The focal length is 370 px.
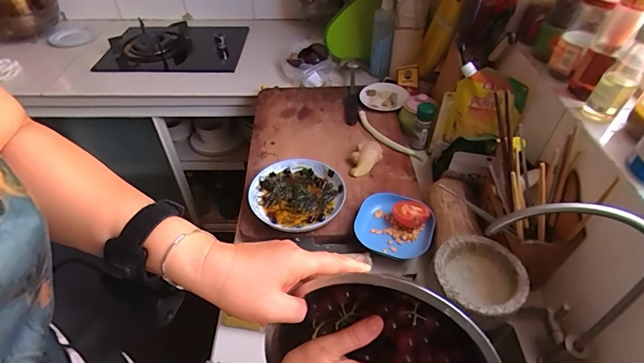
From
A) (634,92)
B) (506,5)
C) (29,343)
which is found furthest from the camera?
(506,5)

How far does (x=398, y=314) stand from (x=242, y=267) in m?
0.14

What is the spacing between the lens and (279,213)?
0.68 metres

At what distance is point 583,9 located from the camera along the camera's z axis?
535mm

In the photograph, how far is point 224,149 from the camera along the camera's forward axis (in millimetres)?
1384

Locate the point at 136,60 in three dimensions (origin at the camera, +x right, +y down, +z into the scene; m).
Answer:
(-0.605, -0.393, 1.217)

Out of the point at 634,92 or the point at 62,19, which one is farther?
the point at 62,19

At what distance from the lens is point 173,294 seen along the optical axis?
0.33 m

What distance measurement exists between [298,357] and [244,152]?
3.596 ft

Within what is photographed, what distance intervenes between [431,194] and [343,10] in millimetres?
780

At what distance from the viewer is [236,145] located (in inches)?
53.54

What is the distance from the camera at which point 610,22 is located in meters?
0.48

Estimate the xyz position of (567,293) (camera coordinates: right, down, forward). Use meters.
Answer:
(0.376, 0.172, 0.574)

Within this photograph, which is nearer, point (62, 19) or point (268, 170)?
point (268, 170)

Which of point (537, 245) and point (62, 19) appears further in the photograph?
point (62, 19)

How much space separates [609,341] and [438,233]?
25.3 cm

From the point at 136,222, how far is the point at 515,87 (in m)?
0.59

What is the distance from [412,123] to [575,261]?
41.3 centimetres

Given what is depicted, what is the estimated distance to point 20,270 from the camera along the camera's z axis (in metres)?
0.22

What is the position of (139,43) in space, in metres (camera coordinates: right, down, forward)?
(-0.599, -0.453, 1.230)

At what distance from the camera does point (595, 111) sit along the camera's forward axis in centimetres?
51.5

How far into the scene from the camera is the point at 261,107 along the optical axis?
0.96 meters

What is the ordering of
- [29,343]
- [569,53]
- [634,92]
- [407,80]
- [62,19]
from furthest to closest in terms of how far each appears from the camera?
[62,19]
[407,80]
[569,53]
[634,92]
[29,343]
